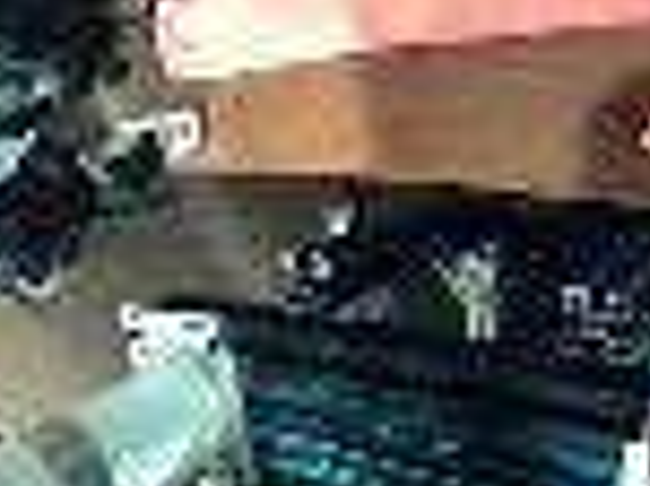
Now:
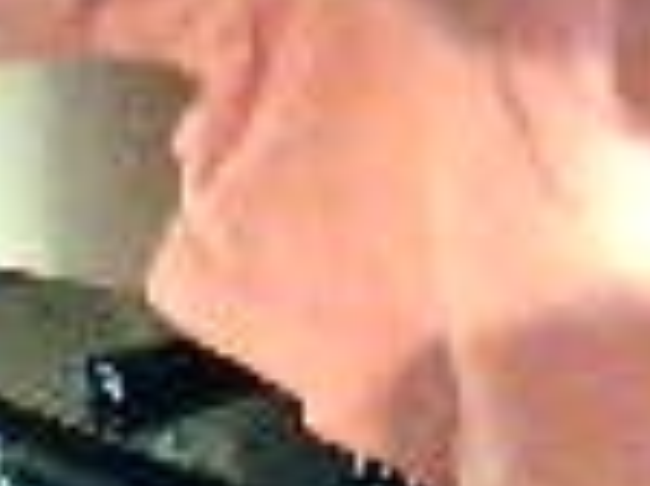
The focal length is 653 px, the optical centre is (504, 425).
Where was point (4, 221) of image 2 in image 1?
[290, 134]
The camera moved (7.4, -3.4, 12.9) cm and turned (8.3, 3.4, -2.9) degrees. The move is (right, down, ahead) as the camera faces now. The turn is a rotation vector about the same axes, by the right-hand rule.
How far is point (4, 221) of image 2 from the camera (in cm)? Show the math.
Same point in image 1: (290, 134)
Lens distortion: too large to triangulate
Depth by eye ≈ 22.3 cm
